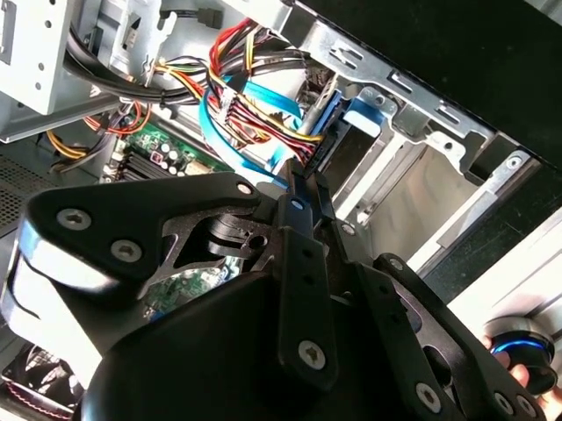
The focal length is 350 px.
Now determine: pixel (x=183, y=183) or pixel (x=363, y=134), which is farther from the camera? Farther: pixel (x=363, y=134)
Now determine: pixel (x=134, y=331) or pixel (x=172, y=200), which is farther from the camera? Farther: pixel (x=172, y=200)
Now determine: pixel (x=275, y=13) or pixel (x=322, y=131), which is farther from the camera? Farther: pixel (x=322, y=131)
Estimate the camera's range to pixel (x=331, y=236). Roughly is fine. Roughly 5 inches.
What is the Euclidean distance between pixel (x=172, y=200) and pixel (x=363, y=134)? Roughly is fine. approx 4 inches
